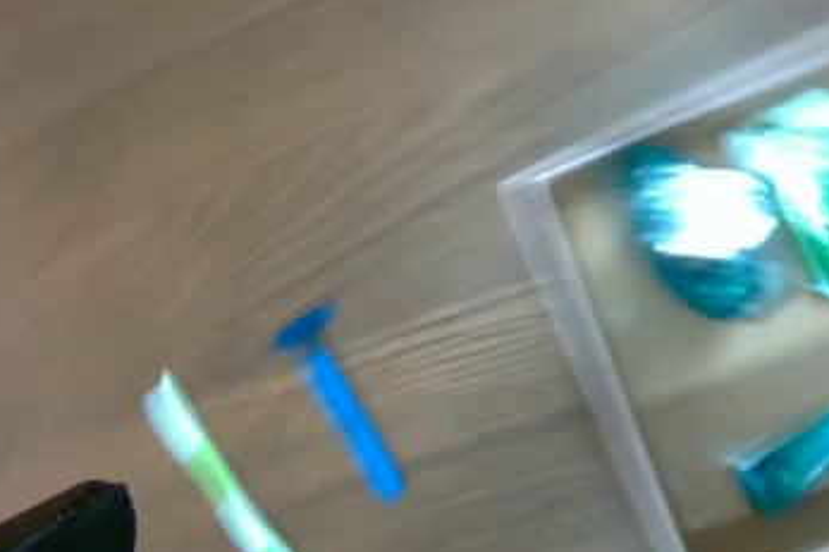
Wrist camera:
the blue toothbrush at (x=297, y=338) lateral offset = left 11.7 cm
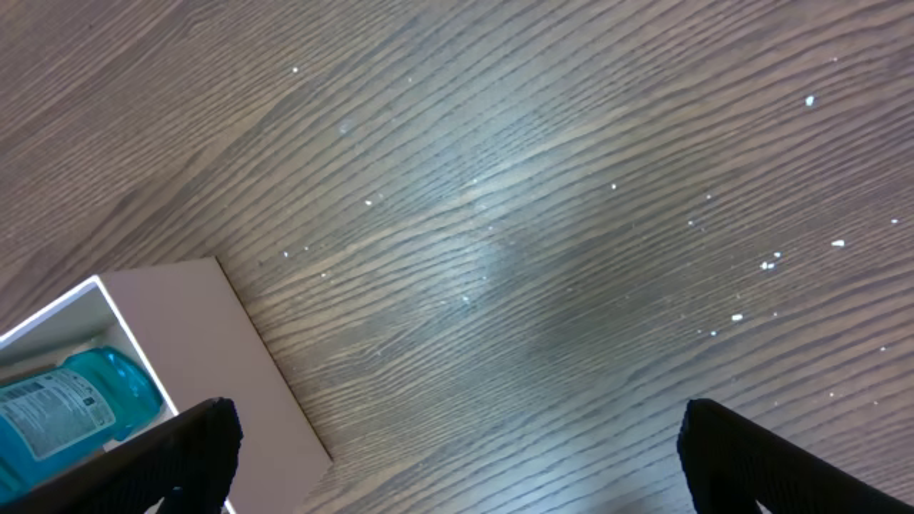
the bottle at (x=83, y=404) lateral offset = left 26.4 cm
